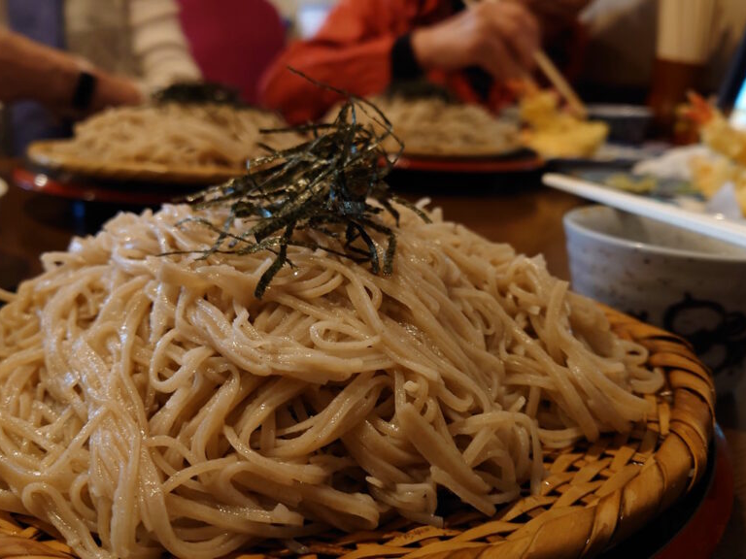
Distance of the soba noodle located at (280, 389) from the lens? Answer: 219 mm
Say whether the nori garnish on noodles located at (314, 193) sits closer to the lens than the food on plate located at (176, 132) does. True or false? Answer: True
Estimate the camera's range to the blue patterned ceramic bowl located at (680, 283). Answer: 295 mm
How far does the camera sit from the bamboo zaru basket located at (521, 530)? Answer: 189 mm
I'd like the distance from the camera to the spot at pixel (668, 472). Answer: 202 mm
